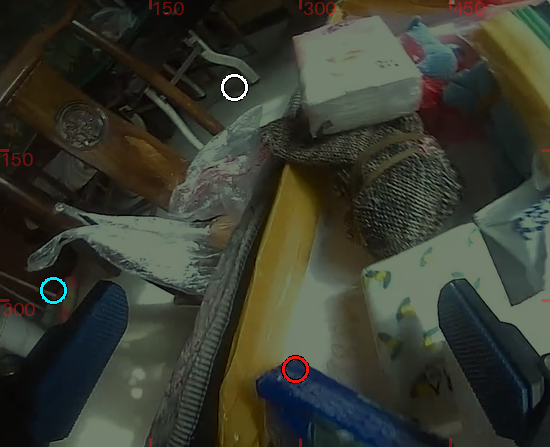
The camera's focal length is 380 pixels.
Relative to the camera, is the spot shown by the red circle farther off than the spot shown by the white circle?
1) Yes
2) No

2)

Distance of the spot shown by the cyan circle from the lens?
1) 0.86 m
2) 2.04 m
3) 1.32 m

2)

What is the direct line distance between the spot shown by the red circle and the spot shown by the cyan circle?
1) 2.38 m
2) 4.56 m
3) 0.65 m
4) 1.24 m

1)

